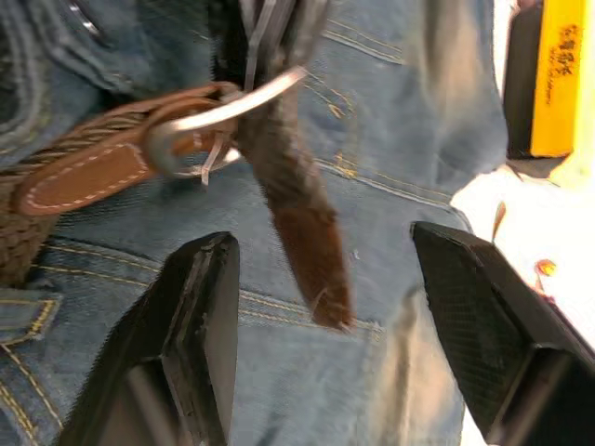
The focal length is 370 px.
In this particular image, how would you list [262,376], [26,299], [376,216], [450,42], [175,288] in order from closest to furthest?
[175,288] → [26,299] → [262,376] → [376,216] → [450,42]

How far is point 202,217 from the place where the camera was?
15.1 cm

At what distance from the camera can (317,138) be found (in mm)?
197

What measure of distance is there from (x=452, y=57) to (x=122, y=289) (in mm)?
321

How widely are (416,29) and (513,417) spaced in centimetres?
28.1

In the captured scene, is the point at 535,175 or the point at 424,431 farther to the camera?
the point at 535,175

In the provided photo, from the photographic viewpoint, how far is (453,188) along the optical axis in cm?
29.7

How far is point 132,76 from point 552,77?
0.48m

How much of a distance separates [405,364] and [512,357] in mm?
245

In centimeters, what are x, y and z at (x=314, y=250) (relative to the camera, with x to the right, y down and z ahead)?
(0.4, 0.8, 9.6)

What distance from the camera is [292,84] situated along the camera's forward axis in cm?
8.6

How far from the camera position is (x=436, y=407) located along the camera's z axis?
335mm

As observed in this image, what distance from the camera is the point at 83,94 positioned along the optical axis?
93mm

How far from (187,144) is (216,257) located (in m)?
0.03

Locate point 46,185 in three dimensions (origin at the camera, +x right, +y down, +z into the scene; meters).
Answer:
(-0.053, -0.007, 0.077)

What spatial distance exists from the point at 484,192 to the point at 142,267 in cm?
39.9

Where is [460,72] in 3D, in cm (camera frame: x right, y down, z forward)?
(15.1, -13.7, 33.6)

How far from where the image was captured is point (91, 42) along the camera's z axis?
9.5 centimetres

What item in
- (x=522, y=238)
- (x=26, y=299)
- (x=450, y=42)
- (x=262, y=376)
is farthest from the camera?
(x=522, y=238)

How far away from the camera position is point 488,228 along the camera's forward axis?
17.13 inches

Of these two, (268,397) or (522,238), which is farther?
(522,238)

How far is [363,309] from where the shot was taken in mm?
241

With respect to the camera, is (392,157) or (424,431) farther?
(424,431)
